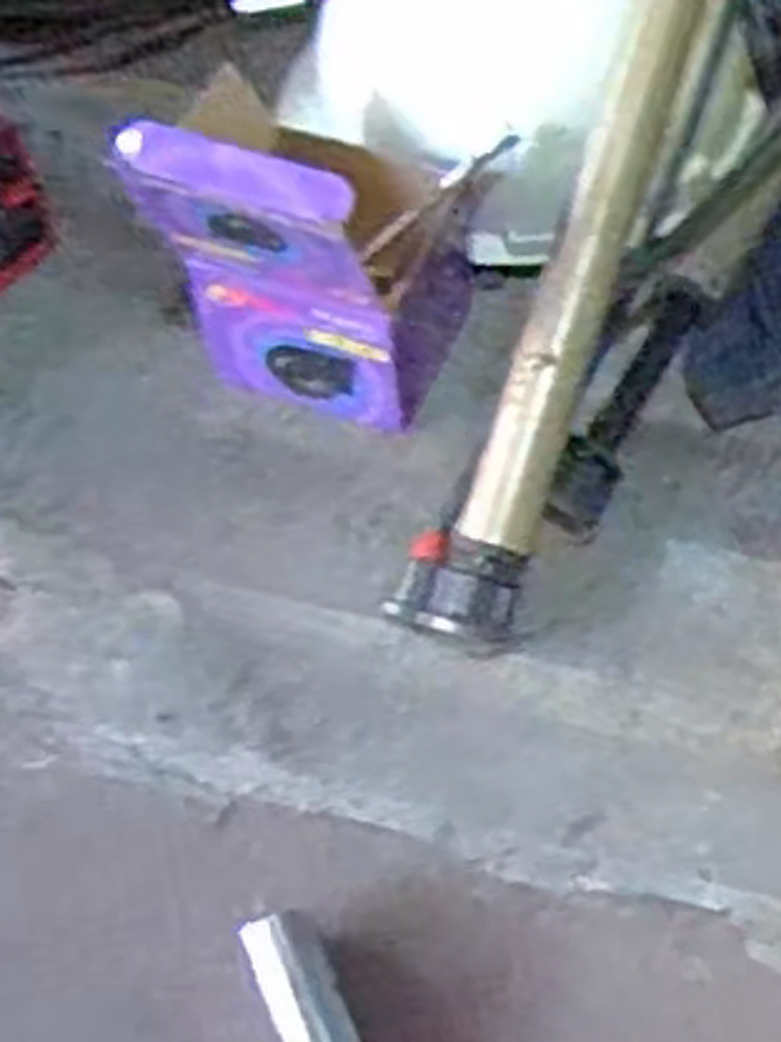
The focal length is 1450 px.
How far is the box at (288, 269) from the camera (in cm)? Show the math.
Edge pixels: (112, 169), (473, 275)
Physical size ≈ 17.2 cm
Size in the image = sqrt((473 - 112)^2 + (275 - 169)^2) = 376 px
Depth = focal length * physical size / size in the image = 1450 * 17.2 / 376 = 66.3 cm
